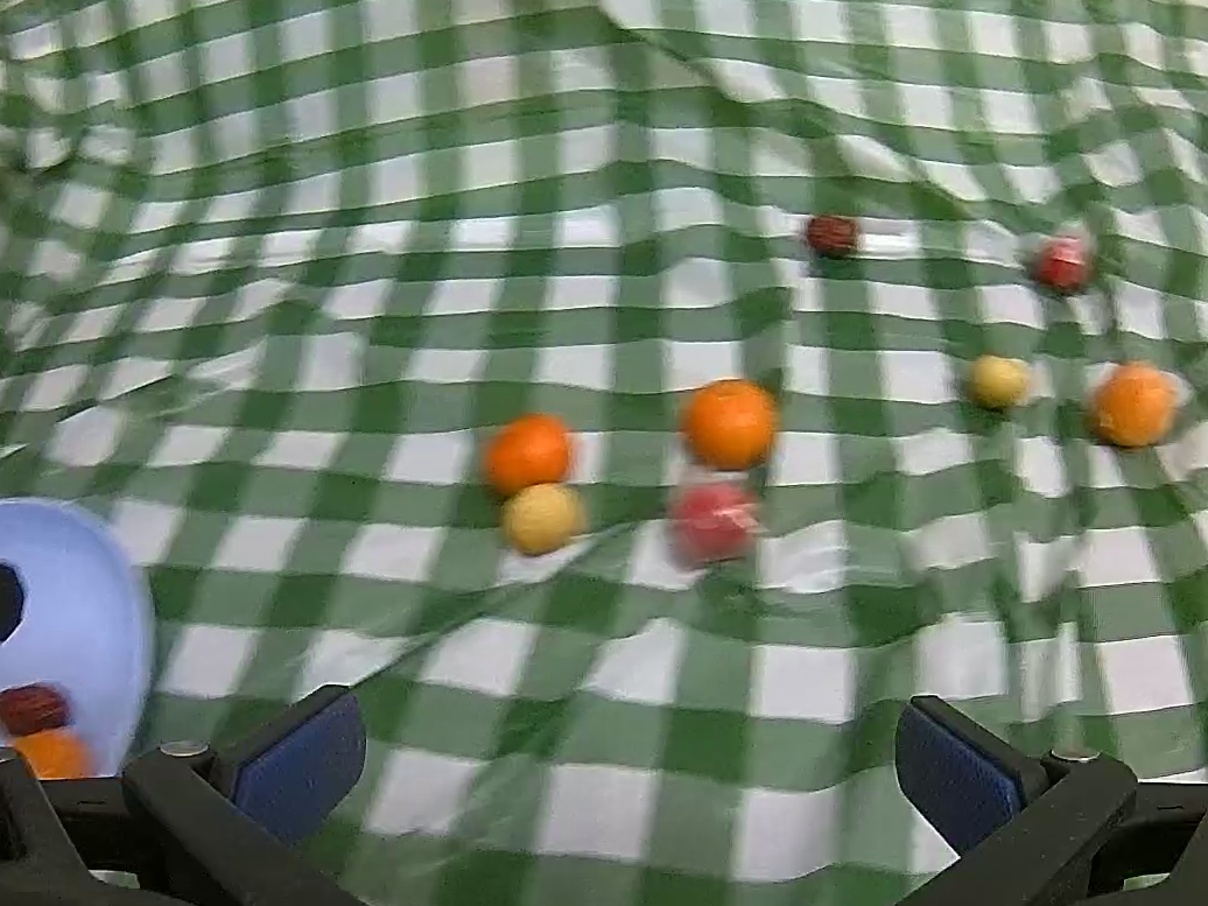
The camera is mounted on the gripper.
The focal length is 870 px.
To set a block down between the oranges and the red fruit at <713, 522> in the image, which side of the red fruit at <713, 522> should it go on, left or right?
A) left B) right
A)

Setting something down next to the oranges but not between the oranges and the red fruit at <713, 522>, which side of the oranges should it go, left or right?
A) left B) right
A)

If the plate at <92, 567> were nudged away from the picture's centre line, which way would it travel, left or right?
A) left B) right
A)

